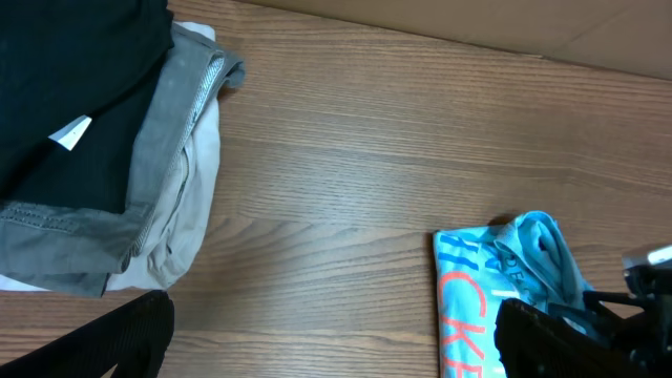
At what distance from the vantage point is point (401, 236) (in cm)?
41.9

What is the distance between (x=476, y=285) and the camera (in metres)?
0.391

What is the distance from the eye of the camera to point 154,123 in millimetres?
286

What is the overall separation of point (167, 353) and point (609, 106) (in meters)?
0.672

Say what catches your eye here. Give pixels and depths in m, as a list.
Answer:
- cardboard-coloured wall [525, 26]: 0.422 m

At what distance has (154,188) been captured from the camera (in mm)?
287

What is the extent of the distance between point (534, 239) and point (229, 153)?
1.213 ft

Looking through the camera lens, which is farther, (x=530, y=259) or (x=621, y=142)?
(x=621, y=142)

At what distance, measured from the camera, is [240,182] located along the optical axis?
38.6 cm

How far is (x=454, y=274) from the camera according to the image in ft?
1.301

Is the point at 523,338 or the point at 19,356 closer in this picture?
the point at 523,338

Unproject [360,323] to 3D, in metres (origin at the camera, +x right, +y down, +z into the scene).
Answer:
(0.027, 0.157, 0.399)

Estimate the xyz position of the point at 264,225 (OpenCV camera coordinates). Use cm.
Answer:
(-8.3, 4.0, 38.7)

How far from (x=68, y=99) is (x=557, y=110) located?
0.558 metres

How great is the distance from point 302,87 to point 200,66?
147 mm

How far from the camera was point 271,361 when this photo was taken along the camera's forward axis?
1.232 ft

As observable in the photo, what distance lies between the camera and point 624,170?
498mm

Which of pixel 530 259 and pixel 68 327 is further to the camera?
pixel 530 259
